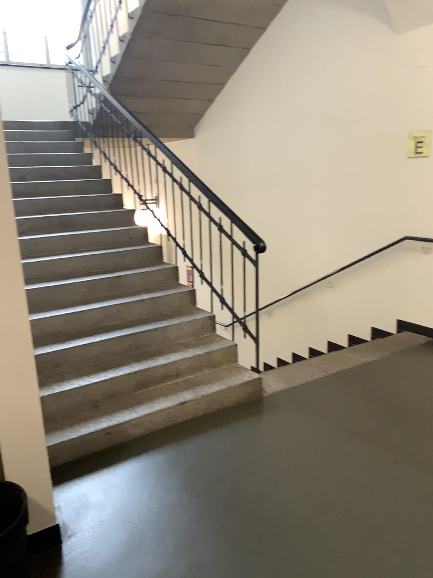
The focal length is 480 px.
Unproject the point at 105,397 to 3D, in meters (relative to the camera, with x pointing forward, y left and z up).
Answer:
(2.98, 0.68, -0.71)

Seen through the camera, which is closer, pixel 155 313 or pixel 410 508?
pixel 410 508

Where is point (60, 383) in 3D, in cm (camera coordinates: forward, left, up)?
(297, 96, -63)

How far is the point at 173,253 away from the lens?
14.2 ft

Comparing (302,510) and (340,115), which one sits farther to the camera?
(340,115)

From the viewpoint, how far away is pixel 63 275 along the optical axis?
378 centimetres

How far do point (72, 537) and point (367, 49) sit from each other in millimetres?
4451

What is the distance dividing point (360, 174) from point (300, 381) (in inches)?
87.6

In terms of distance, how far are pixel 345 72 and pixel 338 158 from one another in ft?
2.64

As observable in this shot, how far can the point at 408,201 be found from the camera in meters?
4.25

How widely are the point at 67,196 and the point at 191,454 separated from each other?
3.09m

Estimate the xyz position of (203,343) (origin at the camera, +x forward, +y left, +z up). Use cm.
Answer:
(356, 9, -45)

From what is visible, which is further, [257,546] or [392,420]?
[392,420]

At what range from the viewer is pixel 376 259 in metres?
4.64

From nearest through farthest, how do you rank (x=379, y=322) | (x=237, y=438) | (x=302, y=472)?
(x=302, y=472) < (x=237, y=438) < (x=379, y=322)

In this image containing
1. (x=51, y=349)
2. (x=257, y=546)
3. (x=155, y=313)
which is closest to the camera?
(x=257, y=546)

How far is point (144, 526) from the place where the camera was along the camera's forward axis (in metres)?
2.10

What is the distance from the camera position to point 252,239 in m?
3.13

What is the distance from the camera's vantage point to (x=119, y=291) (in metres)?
3.81

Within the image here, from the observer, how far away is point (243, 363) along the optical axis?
3570 mm

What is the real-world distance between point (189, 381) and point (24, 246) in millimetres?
1873

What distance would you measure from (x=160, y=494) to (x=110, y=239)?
263cm

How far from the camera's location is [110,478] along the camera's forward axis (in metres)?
2.44
